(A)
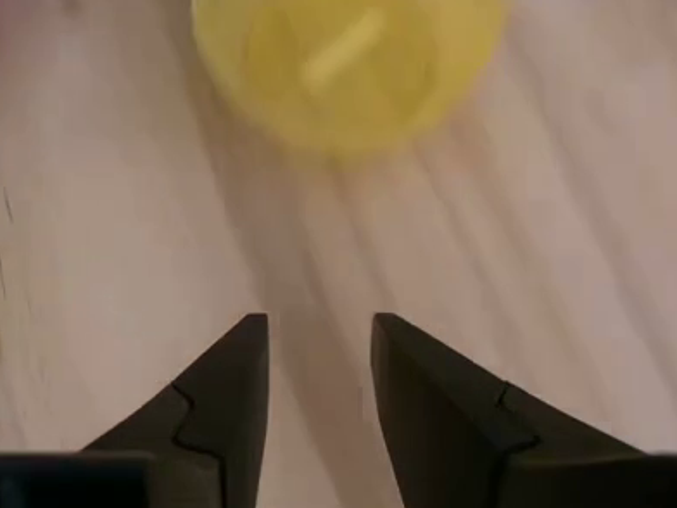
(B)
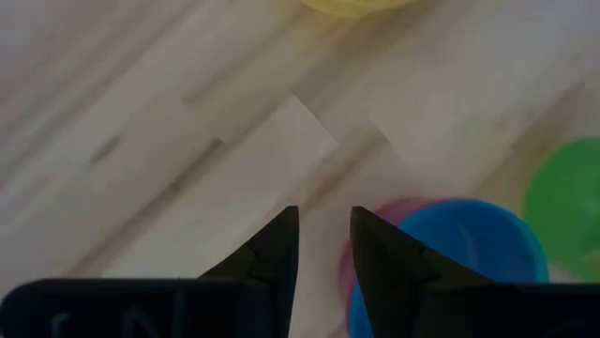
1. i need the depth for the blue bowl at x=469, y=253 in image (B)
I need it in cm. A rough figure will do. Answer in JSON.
{"result_cm": 21}
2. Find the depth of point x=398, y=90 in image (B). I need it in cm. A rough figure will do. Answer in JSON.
{"result_cm": 20}
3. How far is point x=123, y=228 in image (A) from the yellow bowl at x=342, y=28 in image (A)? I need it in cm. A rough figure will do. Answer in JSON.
{"result_cm": 14}
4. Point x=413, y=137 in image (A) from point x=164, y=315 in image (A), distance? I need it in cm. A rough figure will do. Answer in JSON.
{"result_cm": 14}
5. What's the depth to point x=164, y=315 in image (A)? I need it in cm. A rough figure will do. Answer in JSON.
{"result_cm": 24}
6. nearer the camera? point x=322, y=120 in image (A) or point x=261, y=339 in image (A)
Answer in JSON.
{"result": "point x=261, y=339 in image (A)"}
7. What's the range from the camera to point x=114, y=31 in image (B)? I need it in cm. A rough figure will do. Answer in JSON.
{"result_cm": 16}
